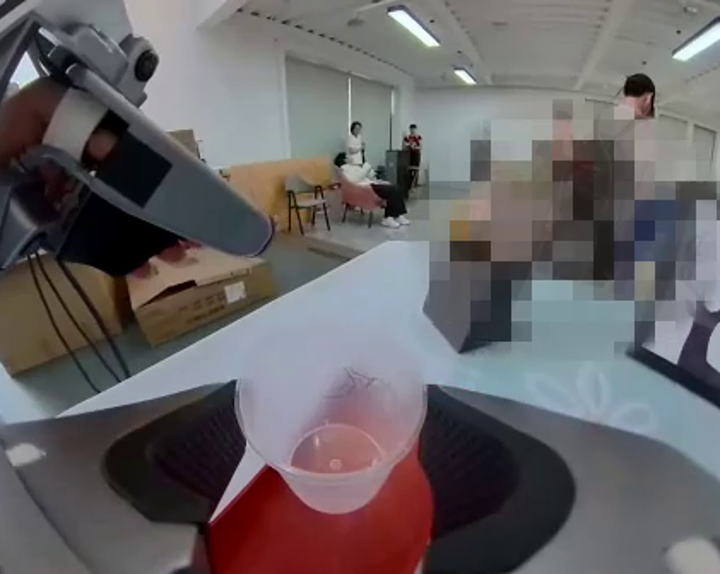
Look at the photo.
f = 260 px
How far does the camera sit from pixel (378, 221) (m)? About 3.788 m from the camera.
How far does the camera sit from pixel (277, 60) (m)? About 2.530 m from the camera.
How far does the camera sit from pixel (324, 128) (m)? About 3.583 m from the camera.
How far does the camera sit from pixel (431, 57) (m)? About 3.390 m from the camera.
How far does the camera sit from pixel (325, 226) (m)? About 3.545 m from the camera.
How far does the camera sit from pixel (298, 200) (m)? About 3.212 m from the camera.
